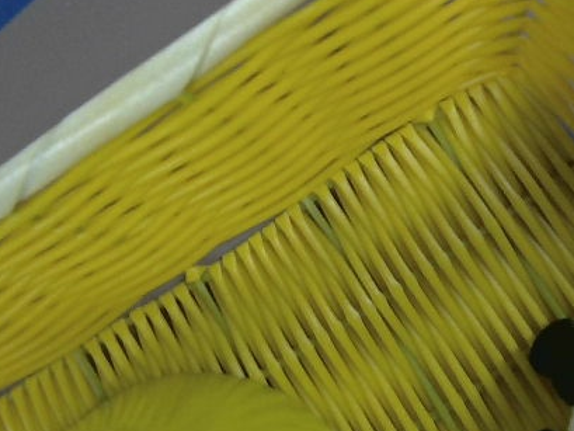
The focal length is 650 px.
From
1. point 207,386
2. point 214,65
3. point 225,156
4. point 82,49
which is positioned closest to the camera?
point 214,65

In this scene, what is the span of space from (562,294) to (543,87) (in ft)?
0.20

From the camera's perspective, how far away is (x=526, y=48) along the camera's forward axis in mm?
173

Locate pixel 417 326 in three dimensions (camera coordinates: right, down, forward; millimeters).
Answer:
(38, 33, 192)

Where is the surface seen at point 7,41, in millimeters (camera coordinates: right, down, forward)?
(-93, -58, 215)

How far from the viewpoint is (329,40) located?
0.485 feet

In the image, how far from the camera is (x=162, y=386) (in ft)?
0.62

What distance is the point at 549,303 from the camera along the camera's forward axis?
187mm

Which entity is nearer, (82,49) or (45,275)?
(45,275)

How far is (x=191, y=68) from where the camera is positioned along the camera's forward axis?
0.453 feet

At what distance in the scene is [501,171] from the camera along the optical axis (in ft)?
0.61

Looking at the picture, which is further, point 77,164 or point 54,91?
point 54,91

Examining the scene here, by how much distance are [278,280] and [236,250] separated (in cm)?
1.6

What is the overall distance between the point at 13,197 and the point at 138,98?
3.6 centimetres

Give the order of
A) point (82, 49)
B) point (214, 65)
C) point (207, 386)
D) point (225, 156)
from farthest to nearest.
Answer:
point (82, 49) → point (207, 386) → point (225, 156) → point (214, 65)

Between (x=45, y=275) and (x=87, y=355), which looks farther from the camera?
(x=87, y=355)

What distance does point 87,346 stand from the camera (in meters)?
0.21

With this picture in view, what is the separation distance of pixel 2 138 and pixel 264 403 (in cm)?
12.2

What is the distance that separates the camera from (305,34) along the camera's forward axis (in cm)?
14.3

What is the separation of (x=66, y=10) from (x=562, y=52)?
0.15 m

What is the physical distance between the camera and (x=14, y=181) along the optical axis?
0.470 ft

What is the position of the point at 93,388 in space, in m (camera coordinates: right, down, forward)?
(-0.060, 0.053, 0.206)

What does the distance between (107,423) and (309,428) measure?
0.06 m
